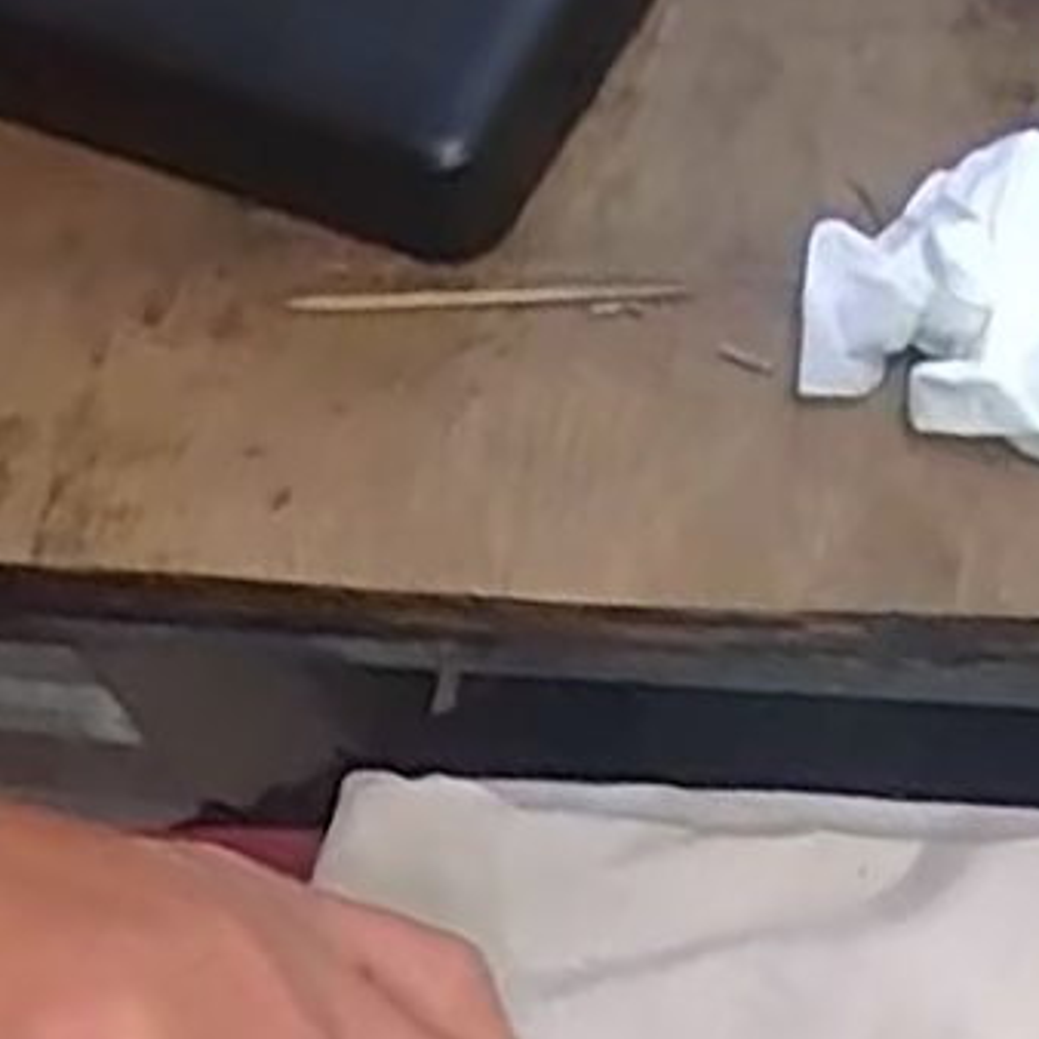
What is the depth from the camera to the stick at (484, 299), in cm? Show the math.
Edge pixels: (288, 306), (687, 293)
Actual size across the view ≈ 5.8 cm
Size in pixels = √((687 − 288)² + (306 − 293)²) = 399 px
Focal length ≈ 2090 px
Distance = focal length × actual size / size in pixels = 2090 × 5.8 / 399 = 30.4 cm
